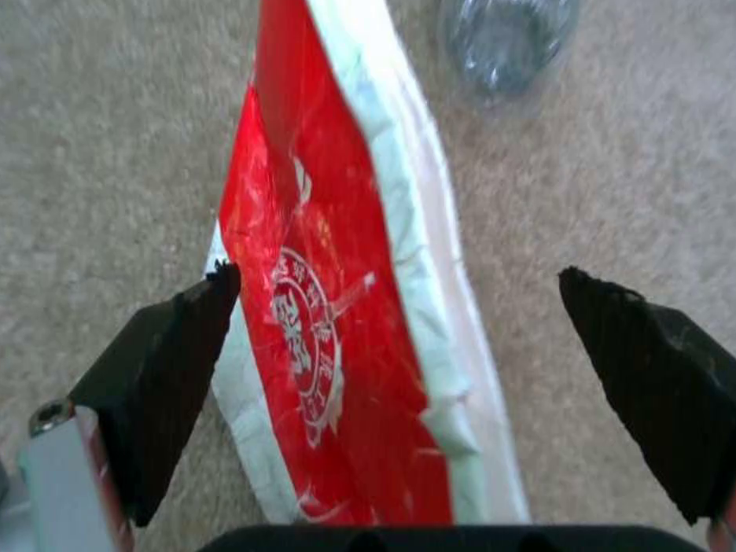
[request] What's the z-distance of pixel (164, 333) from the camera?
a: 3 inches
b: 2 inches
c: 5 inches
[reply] a
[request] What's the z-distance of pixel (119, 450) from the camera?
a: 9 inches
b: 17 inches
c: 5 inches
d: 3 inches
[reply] d
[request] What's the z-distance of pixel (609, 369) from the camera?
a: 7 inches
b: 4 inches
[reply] b
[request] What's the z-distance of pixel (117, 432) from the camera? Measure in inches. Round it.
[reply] 3 inches
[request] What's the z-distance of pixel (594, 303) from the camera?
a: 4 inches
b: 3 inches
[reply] a
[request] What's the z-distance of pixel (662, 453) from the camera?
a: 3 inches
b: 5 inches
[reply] a
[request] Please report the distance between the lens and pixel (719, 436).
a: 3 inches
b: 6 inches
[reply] a
